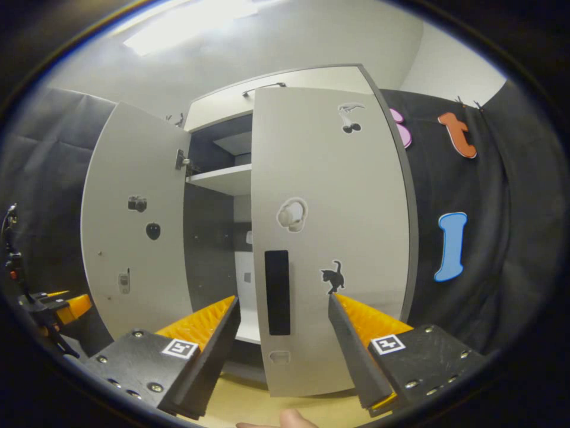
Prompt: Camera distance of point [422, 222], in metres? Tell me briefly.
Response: The range from the camera to point [422, 222] is 0.573m.

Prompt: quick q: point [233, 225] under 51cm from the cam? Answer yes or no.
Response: no

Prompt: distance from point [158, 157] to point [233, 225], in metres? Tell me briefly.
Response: Point [158, 157] and point [233, 225] are 0.404m apart.

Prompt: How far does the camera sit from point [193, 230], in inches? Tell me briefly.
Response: The distance between the lens and point [193, 230] is 18.7in.

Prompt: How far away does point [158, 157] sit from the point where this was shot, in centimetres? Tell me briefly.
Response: The estimated depth of point [158, 157] from the camera is 34.2cm.

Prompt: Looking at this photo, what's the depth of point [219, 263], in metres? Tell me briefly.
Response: Looking through the camera, point [219, 263] is about 0.579m away.

